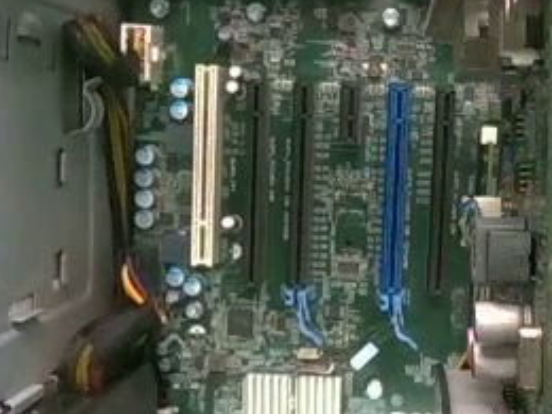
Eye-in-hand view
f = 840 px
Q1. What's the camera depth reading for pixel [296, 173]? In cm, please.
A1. 37.2 cm or so.

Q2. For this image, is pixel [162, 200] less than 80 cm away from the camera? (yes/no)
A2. yes

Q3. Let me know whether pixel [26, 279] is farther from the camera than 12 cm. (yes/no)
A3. yes

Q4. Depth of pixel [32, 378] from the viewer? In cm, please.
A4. 31.3 cm or so.

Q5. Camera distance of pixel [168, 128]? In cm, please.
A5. It's 37.6 cm away.

